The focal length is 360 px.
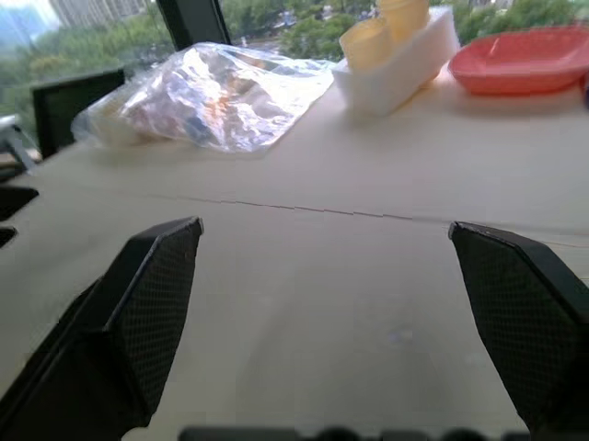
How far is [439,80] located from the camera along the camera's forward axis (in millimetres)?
424

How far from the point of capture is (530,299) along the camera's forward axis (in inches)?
2.65

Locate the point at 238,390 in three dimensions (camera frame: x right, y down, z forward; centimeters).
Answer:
(-2.7, 9.0, 19.0)

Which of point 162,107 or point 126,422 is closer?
point 126,422

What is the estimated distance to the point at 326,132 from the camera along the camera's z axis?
419 mm

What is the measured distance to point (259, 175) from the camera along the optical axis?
1.283 ft

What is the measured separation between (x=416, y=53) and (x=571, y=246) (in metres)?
0.31

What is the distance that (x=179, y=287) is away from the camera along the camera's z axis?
8.2cm

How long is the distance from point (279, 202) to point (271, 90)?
28.4cm

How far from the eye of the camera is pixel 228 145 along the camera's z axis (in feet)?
1.52

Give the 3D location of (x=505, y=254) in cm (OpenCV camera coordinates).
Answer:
(4.5, 0.7, 7.5)

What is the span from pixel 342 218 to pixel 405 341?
0.422 feet

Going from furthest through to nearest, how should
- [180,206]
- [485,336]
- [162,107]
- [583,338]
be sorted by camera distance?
[162,107] > [180,206] > [485,336] > [583,338]

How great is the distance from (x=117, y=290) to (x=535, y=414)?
0.08 meters

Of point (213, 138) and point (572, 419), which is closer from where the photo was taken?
point (572, 419)

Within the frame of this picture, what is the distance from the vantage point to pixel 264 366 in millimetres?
196

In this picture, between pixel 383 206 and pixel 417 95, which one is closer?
pixel 383 206

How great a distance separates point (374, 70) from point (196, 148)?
0.25m

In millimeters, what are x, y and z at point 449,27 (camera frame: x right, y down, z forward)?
(193, -234, 435)

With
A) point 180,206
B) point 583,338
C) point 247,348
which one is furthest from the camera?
point 180,206

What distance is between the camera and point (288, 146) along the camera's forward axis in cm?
42.6

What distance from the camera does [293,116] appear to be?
48.6 cm

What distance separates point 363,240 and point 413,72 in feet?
0.88
